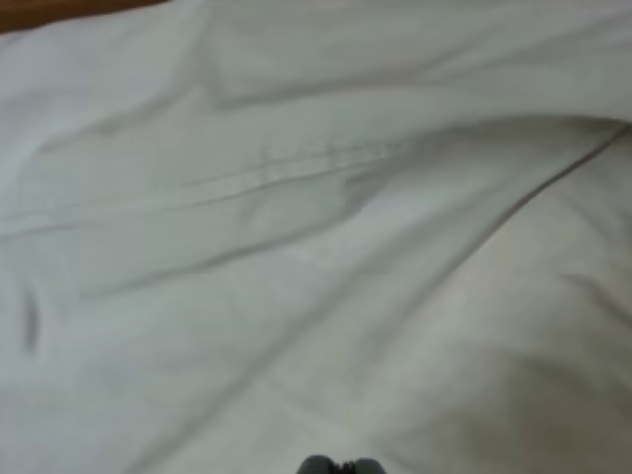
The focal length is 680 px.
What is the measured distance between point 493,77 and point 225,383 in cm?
13.7

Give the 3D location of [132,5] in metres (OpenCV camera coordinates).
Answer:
(-0.078, -0.099, 0.291)

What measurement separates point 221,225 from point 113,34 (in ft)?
0.271

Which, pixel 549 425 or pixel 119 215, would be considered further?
pixel 119 215

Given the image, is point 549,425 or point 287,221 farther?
point 287,221

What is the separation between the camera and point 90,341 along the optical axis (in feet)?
0.858

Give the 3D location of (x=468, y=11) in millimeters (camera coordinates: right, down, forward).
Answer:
(47, -68, 204)

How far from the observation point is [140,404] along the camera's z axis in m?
0.251

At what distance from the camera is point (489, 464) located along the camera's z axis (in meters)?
0.207

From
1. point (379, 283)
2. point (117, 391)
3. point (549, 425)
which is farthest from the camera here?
point (117, 391)

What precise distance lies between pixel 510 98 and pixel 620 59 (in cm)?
3.1

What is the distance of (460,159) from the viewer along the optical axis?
21.4 centimetres

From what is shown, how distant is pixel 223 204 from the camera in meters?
0.242

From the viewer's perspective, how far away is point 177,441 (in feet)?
0.797

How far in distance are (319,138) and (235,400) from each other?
9.6 centimetres

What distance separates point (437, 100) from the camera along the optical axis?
0.679 feet

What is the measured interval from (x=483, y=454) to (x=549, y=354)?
0.124 feet

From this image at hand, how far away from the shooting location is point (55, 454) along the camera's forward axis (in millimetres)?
260

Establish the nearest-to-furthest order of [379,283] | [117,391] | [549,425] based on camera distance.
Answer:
[549,425]
[379,283]
[117,391]

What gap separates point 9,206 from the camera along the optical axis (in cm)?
27.6

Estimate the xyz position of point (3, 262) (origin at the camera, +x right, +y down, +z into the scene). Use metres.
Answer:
(-0.127, 0.011, 0.278)

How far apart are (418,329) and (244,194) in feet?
0.251
